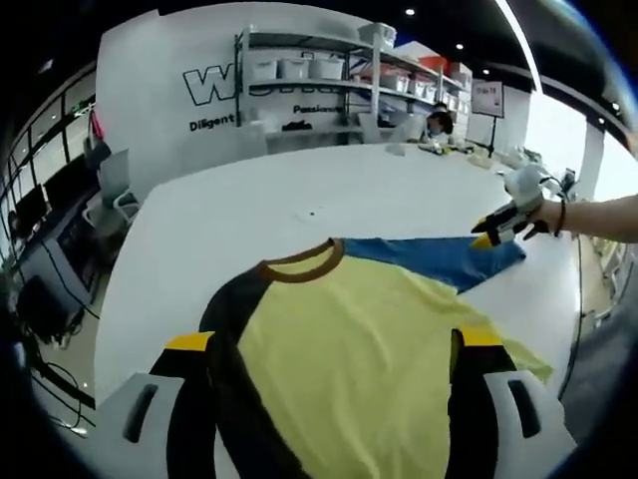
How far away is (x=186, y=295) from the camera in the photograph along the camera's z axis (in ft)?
0.851

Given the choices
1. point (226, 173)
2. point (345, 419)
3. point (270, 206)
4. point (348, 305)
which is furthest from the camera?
point (226, 173)

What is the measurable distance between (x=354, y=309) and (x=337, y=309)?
1.6cm

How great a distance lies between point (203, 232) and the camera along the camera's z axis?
1.142 ft

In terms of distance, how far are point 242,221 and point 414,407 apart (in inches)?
13.04

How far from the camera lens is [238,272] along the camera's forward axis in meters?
0.254

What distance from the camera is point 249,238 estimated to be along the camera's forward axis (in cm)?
29.0

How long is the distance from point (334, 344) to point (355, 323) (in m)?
0.026

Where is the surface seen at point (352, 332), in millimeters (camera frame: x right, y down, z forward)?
(24, 80, 169)

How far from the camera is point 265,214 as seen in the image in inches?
12.40

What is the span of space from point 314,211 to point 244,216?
0.421 ft

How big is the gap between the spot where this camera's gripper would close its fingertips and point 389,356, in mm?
74

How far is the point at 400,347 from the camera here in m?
0.149

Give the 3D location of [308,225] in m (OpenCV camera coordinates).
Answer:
(-0.020, -0.019, 0.269)

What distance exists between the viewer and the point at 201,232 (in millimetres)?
352

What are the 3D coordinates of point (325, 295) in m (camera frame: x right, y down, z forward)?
(0.001, 0.055, 0.202)

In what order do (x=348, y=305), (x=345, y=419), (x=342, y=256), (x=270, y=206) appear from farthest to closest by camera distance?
(x=270, y=206), (x=342, y=256), (x=348, y=305), (x=345, y=419)

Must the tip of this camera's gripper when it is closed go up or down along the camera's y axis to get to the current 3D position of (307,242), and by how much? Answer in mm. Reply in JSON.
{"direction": "up", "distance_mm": 47}

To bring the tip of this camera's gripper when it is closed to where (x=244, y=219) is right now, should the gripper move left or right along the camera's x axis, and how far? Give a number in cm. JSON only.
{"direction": "left", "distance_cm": 12.7}

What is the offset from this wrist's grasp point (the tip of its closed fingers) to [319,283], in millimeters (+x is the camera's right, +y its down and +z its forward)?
(-2, -5, 89)

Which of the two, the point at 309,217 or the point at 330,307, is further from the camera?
the point at 309,217

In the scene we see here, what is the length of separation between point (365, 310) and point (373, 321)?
0.013 m

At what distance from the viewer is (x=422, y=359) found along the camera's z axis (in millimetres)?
137

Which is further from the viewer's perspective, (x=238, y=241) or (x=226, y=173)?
(x=226, y=173)

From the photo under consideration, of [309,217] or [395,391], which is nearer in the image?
[395,391]

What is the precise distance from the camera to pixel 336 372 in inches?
5.90

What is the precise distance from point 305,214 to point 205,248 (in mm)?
181
